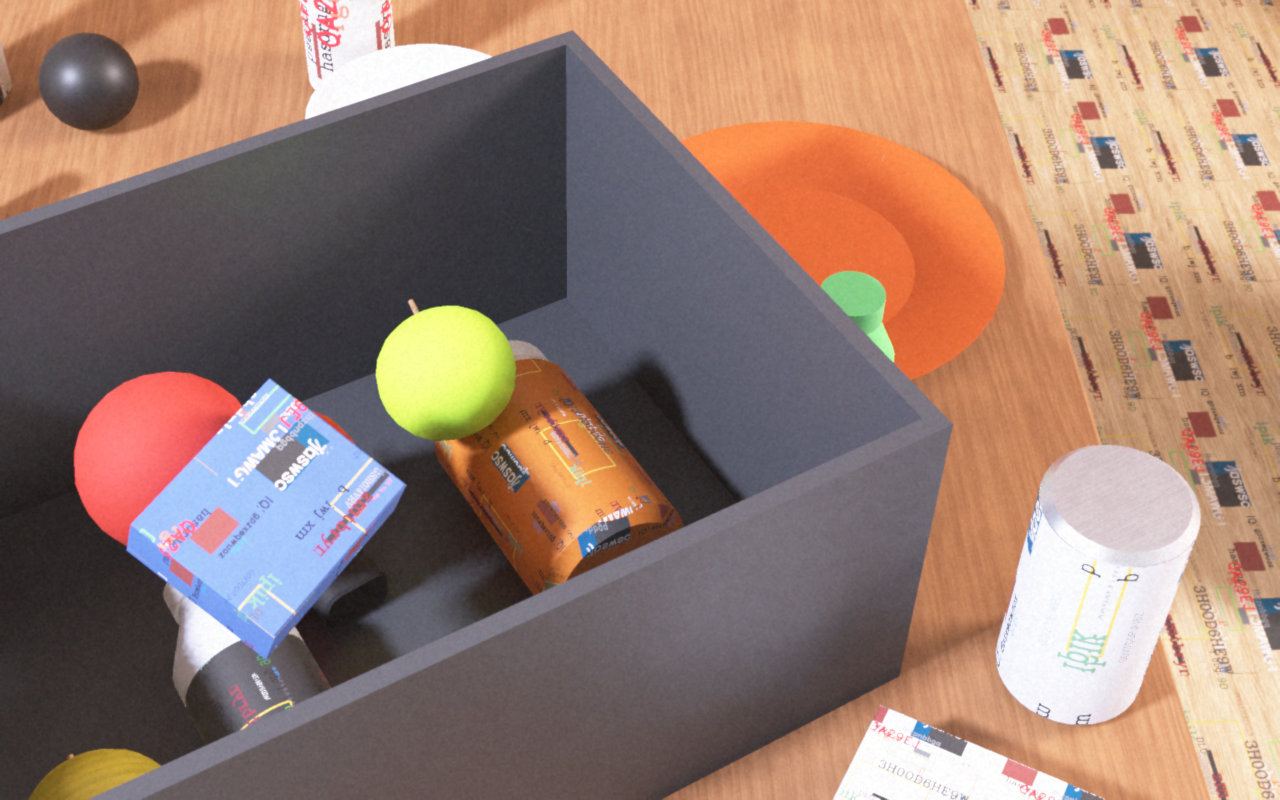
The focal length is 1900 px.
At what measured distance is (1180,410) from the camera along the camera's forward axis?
219.6 cm

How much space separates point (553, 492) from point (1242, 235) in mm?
1780

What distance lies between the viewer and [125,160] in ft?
3.631

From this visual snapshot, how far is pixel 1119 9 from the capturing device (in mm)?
2746

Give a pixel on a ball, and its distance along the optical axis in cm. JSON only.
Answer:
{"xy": [88, 81], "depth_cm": 108.4}

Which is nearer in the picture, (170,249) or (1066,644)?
(1066,644)

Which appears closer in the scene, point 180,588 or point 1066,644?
point 180,588

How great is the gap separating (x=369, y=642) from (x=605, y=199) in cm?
24.5

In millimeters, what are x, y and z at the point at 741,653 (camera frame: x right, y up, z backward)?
(41, -103, -774)

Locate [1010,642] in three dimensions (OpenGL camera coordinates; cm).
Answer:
(16.5, -10.8, -84.5)

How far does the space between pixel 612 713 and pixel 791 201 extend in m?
0.427

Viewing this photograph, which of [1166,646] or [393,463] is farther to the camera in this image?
[1166,646]

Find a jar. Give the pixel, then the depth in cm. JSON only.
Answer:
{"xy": [555, 480], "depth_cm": 84.5}

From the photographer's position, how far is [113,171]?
3.608 feet

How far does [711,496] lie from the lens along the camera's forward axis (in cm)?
93.7

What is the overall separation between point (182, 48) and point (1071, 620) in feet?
2.231

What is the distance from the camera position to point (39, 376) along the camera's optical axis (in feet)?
2.854

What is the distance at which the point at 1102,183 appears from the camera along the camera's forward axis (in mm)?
2475

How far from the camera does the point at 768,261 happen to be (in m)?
0.812
